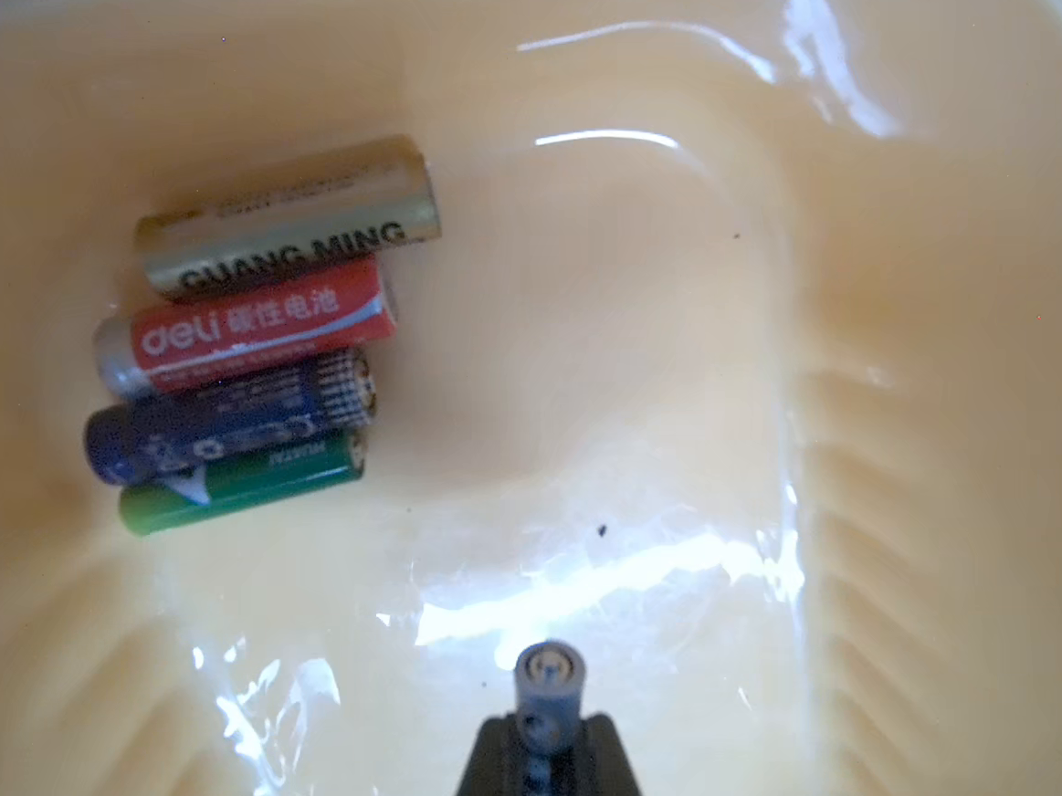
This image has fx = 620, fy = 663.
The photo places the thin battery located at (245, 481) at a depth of 112mm.
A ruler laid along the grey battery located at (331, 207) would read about 48mm.
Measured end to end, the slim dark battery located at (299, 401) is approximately 49mm.
